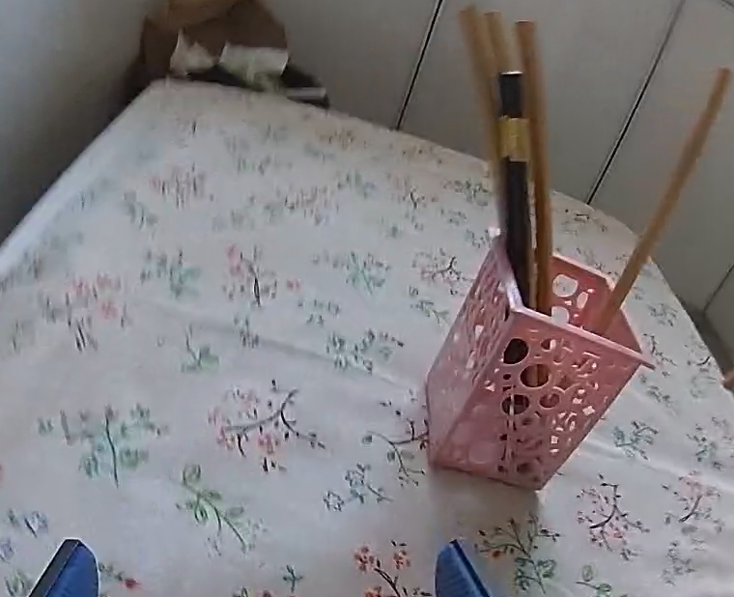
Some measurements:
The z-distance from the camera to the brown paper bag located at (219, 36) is 790 millimetres.
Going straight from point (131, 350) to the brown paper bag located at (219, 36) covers 660 millimetres.
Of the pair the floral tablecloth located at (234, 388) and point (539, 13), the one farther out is point (539, 13).
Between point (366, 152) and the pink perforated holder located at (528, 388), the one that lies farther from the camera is point (366, 152).
